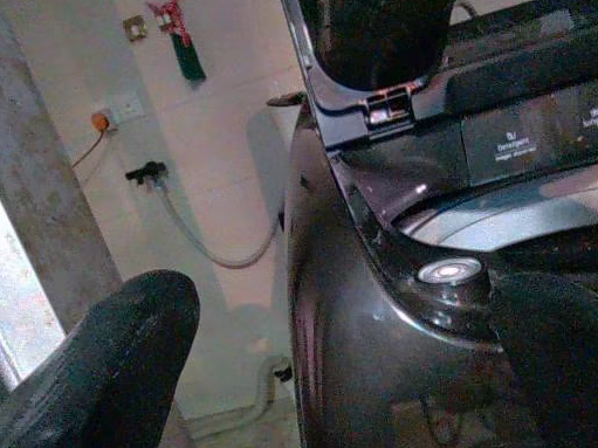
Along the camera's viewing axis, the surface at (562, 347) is 3 inches out.
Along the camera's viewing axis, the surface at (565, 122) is 18 inches out.
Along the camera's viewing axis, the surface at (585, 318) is 3 inches out.
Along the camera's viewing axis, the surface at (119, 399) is 3 inches out.
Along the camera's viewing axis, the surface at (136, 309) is 3 inches out.
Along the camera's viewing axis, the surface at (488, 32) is 19 inches out.
